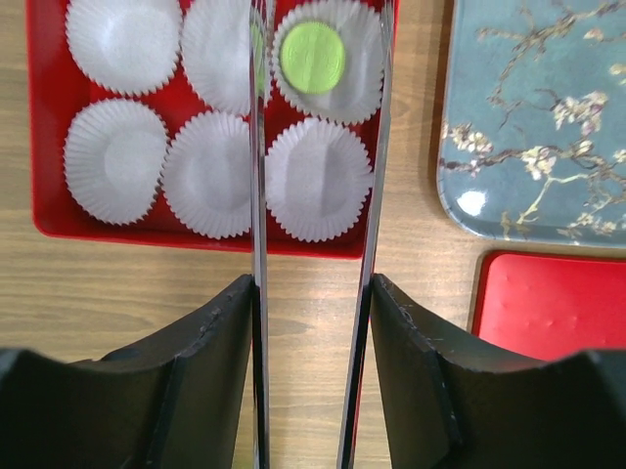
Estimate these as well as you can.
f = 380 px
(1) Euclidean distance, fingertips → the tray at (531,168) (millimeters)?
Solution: 216 mm.
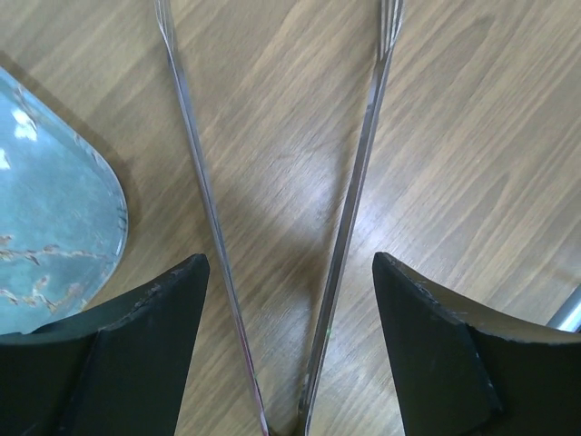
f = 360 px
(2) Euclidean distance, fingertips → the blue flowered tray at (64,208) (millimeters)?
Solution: 122 mm.
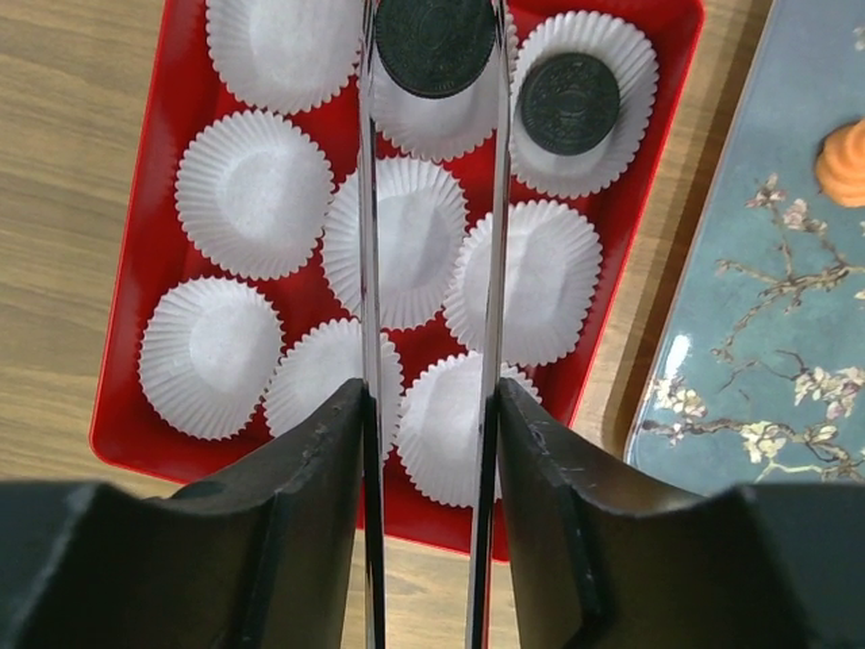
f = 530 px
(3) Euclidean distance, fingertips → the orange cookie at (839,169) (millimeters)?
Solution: 242 mm.
